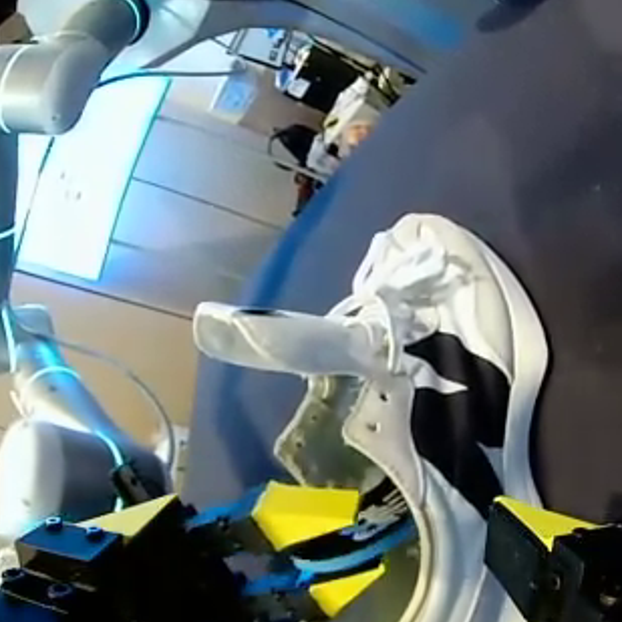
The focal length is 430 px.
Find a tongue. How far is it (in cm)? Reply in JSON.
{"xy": [308, 345], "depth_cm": 17.6}
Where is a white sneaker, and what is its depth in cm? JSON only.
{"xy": [425, 369], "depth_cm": 19.5}
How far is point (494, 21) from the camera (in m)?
0.321
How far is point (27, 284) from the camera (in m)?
1.774
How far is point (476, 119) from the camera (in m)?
0.324
